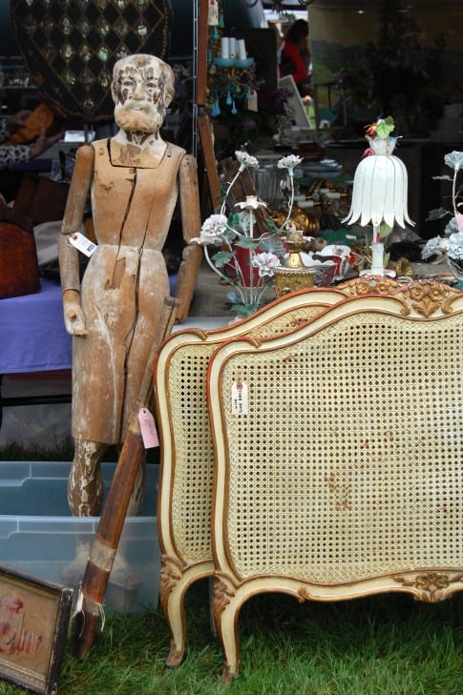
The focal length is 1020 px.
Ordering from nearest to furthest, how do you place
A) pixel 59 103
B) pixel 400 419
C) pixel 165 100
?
pixel 400 419 < pixel 165 100 < pixel 59 103

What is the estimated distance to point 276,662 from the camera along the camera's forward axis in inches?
108

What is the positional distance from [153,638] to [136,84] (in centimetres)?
157

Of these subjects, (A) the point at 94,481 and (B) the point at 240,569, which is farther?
(A) the point at 94,481

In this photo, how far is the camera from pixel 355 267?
3.42 m

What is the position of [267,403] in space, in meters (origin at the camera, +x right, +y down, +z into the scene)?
(0.09, 0.14, 2.52)

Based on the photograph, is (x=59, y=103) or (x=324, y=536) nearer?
(x=324, y=536)

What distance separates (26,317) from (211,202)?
814 millimetres

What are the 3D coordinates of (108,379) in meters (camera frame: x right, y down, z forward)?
(-0.36, 0.09, 2.96)

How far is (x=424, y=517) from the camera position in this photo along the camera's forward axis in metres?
2.55

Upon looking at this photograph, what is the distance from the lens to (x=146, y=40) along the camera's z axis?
3.46 metres

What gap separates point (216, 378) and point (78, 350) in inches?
26.2

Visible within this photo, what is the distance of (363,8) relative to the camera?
344 inches

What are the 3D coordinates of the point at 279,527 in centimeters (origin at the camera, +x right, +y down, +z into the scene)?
(12, 45, 254)

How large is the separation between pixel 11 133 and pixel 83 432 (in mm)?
2492

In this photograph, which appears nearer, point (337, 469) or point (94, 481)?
point (337, 469)

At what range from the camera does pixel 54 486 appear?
11.4 feet

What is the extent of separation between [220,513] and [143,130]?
1.14 metres

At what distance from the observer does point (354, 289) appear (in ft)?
8.42

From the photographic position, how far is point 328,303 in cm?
255

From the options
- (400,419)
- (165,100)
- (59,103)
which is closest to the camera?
(400,419)

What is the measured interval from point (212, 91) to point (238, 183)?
73 centimetres

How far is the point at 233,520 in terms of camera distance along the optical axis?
252 centimetres
